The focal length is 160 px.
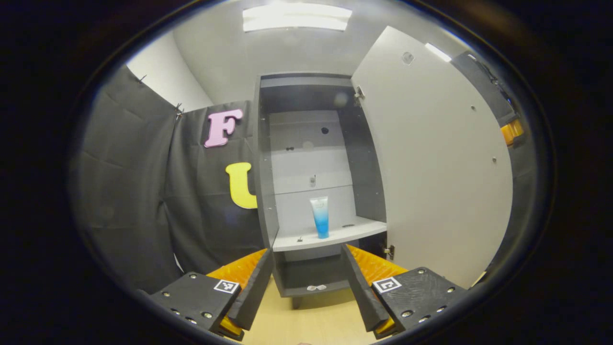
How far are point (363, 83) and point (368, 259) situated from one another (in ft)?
1.921

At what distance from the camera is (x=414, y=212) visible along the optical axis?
302 mm

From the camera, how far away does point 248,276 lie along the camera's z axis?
0.086m

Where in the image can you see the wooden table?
[311,318]

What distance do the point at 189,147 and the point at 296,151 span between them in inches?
34.50

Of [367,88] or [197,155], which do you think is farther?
[197,155]

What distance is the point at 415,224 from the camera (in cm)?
29.2

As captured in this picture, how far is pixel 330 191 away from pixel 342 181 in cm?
8.5

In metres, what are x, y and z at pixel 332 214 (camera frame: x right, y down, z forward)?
(0.128, 0.223, 0.721)

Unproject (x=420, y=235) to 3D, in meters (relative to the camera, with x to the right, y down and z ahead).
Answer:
(0.279, 0.168, 0.268)

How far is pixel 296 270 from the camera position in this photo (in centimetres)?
60.4

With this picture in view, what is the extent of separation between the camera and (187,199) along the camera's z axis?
843 mm

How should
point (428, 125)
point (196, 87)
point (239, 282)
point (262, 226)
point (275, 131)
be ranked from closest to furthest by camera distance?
point (239, 282) < point (428, 125) < point (262, 226) < point (275, 131) < point (196, 87)

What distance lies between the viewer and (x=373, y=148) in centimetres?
49.9

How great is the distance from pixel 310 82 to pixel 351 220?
26.87 inches

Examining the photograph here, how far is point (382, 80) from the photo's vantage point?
0.329 metres

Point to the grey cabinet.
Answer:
(266, 158)

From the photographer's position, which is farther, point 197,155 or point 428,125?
point 197,155

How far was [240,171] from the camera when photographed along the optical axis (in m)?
0.976
